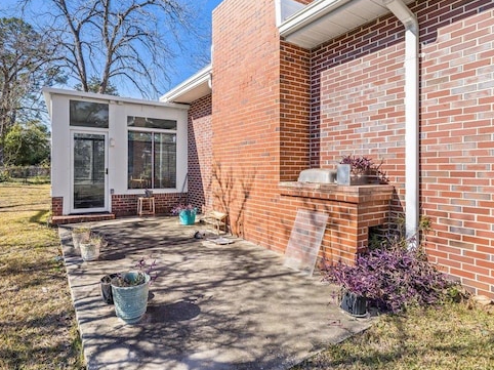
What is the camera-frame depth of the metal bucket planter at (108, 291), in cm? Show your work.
Opposite edges: (112, 273), (108, 304)
Real span across the view ≈ 33.6 cm
Apparent span = √((112 − 108)² + (304 − 273)²) = 31 px
Focal length ≈ 290 px
Depth = focal length × real span / apparent span = 290 × 33.6 / 31 = 314.3 cm
